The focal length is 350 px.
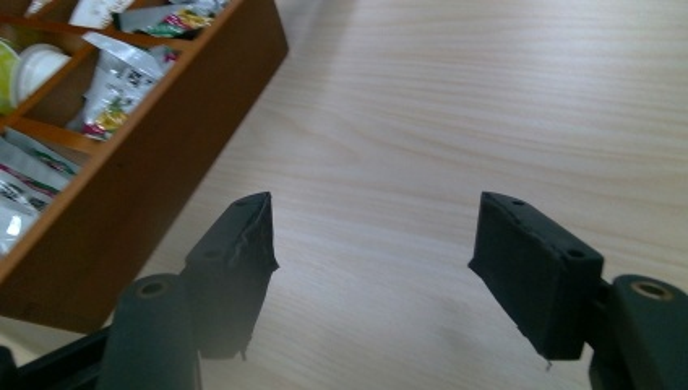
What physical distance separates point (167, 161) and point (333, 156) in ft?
0.263

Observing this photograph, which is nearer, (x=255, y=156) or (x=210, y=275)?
(x=210, y=275)

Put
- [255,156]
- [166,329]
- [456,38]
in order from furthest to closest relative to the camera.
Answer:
1. [456,38]
2. [255,156]
3. [166,329]

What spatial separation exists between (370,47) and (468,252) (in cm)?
14.6

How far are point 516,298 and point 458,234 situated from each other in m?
0.077

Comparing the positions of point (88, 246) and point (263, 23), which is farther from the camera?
point (263, 23)

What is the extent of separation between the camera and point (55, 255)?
0.128 meters

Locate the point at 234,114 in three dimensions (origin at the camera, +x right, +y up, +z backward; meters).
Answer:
(-0.062, 0.045, -0.200)

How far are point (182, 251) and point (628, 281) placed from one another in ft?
0.552

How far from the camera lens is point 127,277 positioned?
16.0 cm

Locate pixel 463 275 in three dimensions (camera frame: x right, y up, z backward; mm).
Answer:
(50, -34, -146)

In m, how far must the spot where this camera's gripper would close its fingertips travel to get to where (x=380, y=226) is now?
0.052

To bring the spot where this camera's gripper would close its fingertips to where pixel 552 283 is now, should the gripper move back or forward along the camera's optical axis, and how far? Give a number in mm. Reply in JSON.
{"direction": "back", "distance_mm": 44}

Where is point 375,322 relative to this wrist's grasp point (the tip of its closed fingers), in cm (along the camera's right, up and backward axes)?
(0.4, -4.5, -2.9)

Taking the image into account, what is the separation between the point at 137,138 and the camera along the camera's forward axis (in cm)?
14.5

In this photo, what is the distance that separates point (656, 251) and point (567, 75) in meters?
0.102

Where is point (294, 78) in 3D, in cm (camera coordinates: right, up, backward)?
(-3.1, 7.3, -22.2)

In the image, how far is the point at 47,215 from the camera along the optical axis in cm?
12.4

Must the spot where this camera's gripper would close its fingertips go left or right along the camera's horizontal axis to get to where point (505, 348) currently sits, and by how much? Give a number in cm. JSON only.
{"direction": "right", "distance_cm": 5.2}

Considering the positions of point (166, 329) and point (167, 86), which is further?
point (167, 86)

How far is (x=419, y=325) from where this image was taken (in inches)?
5.46

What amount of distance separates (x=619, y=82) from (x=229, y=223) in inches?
8.29

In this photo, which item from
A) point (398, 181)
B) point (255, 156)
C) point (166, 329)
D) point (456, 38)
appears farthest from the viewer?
point (456, 38)

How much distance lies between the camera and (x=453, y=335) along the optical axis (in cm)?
13.5

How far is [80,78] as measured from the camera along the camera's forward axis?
0.583 ft

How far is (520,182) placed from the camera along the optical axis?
16.4 centimetres

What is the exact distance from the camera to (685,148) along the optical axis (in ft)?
0.526
